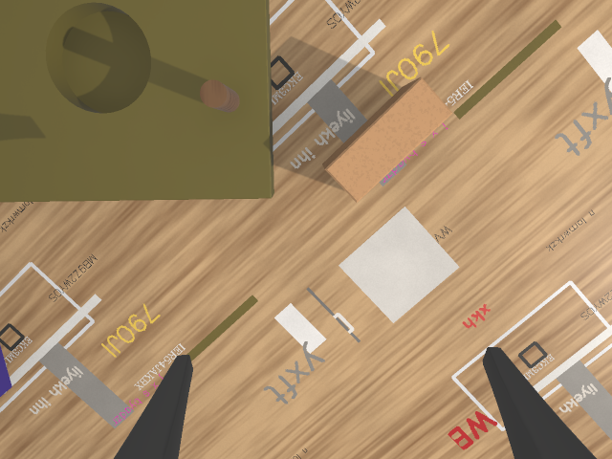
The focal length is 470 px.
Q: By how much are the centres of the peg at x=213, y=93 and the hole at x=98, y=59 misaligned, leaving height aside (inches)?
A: approximately 2.5 inches
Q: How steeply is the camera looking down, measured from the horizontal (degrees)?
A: approximately 79°
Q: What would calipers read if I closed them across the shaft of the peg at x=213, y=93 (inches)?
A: approximately 0.4 inches
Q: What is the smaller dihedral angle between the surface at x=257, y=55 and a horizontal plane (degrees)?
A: approximately 0°
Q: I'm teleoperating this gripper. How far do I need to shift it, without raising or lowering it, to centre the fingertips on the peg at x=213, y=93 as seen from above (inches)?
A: approximately 3.5 inches
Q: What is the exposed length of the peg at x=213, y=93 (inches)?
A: approximately 1.5 inches
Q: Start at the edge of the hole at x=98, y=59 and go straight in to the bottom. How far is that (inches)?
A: approximately 0.6 inches
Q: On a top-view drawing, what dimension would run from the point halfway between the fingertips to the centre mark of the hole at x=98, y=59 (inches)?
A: approximately 5.7 inches
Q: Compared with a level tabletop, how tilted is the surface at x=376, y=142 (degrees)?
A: approximately 0°
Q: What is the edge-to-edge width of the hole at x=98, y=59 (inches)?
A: approximately 2.0 inches
